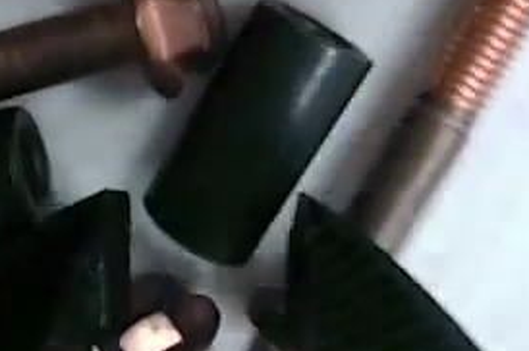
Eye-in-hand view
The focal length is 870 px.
Prompt: As seen in the frame, should the smooth black cylindrical sleeve seen at (253,128) be carried up or down to reach the threaded copper bolt seen at (163,344)?
Response: Down.

Prompt: The threaded copper bolt seen at (163,344) is fixed in place; which horizontal direction should the smooth black cylindrical sleeve seen at (253,128) be shifted to reach it?
Response: Left.

Prompt: I'm curious, is the smooth black cylindrical sleeve seen at (253,128) wider than 3.1 cm? (Y/N)
Response: N.

